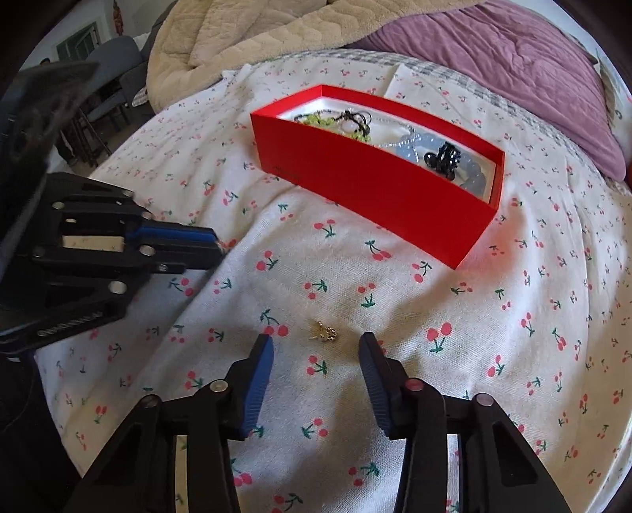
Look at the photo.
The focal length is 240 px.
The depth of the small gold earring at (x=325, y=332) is 12.4 cm.
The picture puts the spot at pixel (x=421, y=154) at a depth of 14.1 cm.
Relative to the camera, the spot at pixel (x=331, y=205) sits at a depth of 16.4 cm.
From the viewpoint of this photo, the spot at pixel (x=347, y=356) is 11.6 cm away.
